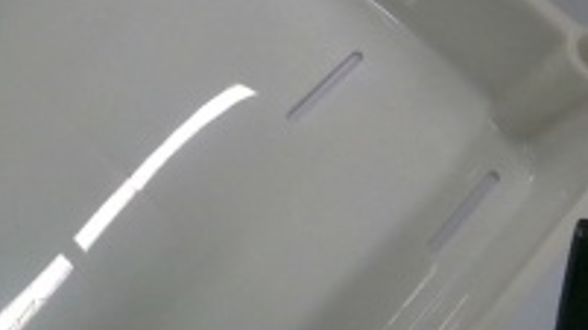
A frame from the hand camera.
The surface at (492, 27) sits 19.3 cm from the camera.
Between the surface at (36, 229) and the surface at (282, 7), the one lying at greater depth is the surface at (282, 7).
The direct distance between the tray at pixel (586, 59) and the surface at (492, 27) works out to 2.6 cm.
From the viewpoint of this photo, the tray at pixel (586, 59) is 18.4 cm away.
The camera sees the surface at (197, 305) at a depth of 16.4 cm.
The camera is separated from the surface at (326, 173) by 18.7 cm.
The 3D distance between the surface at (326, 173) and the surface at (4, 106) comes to 9.4 cm.
